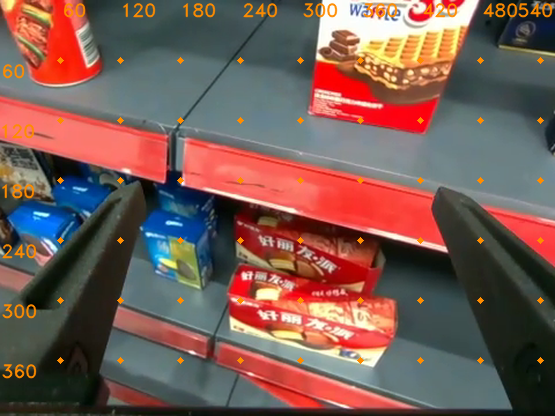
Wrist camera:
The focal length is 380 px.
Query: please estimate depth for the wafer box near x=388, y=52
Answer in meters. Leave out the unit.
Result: 0.277
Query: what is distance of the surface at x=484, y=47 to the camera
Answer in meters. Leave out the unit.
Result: 0.434
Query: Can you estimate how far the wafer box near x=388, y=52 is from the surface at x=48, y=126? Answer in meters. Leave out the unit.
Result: 0.298
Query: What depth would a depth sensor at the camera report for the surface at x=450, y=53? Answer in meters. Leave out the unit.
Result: 0.268
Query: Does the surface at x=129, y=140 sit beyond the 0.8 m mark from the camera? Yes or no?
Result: no
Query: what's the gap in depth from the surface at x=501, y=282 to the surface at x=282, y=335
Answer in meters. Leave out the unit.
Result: 0.505
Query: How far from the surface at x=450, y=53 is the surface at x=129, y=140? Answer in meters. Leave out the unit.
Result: 0.259
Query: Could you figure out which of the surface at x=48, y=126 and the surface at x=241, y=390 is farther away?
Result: surface at x=241, y=390
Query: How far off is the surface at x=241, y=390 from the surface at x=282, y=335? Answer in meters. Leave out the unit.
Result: 0.387
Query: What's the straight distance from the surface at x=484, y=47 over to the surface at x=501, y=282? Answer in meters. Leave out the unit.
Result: 0.438
